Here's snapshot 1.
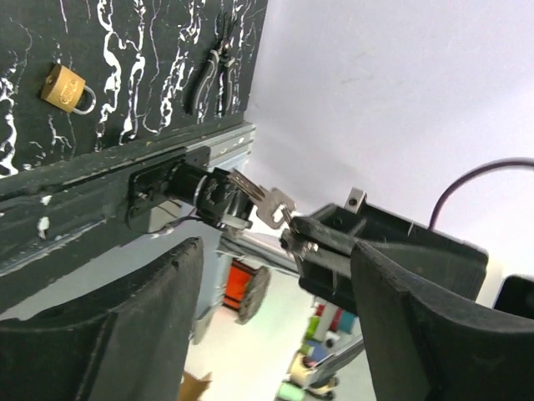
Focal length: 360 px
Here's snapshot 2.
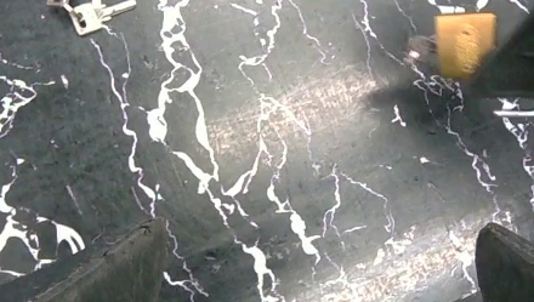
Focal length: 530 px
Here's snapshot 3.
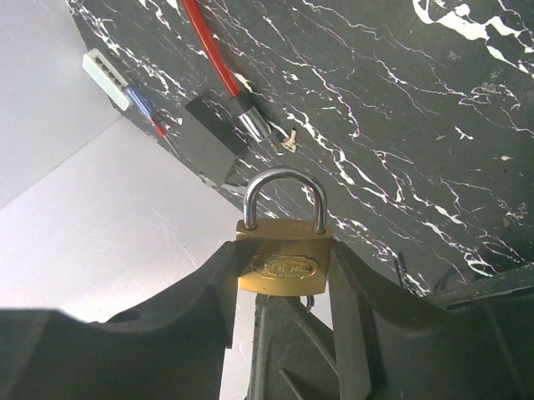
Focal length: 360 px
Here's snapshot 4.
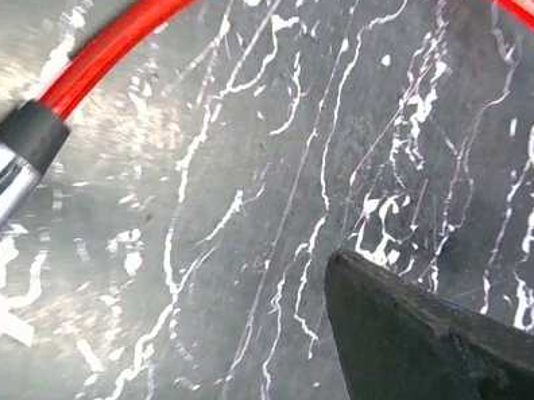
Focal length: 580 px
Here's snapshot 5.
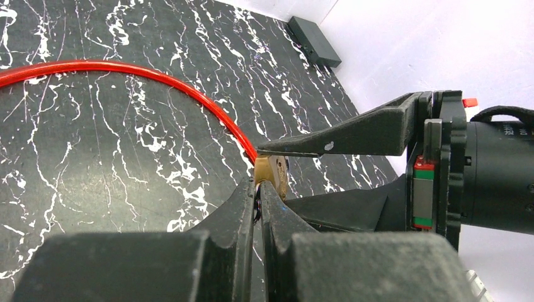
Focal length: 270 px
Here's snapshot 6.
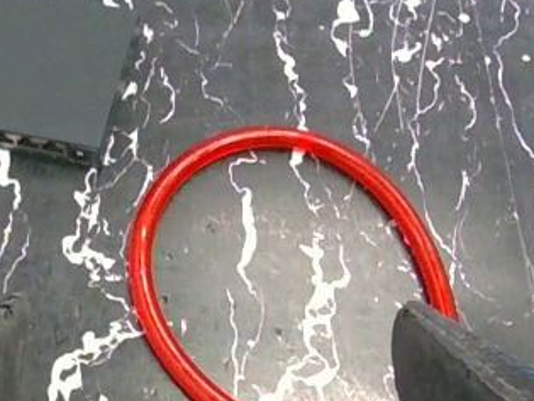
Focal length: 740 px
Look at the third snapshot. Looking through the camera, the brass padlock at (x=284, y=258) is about 138 millimetres away.
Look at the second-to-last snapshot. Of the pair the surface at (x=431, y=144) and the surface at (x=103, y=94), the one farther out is the surface at (x=103, y=94).
